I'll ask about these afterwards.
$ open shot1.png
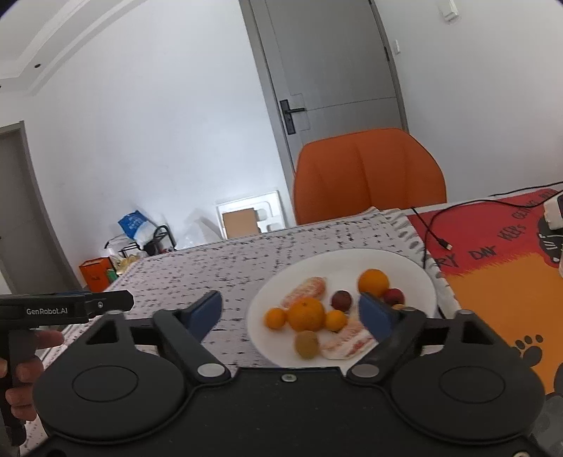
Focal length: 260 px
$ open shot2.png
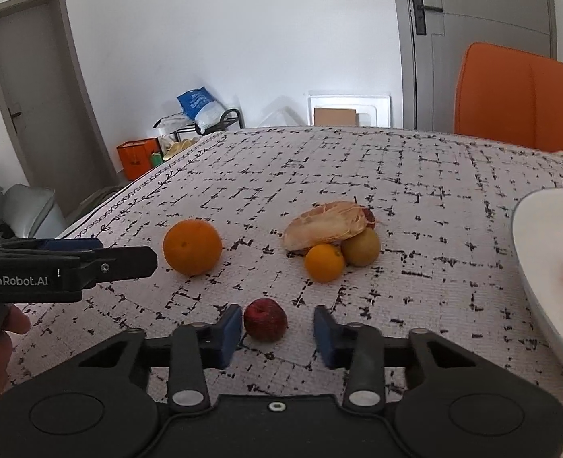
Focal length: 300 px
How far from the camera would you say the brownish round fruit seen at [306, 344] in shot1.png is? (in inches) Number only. 9.3
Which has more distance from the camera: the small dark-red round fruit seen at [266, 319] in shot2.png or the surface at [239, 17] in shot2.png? surface at [239, 17] in shot2.png
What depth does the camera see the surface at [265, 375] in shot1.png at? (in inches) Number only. 2.2
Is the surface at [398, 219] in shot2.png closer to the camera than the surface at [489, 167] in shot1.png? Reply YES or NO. YES.
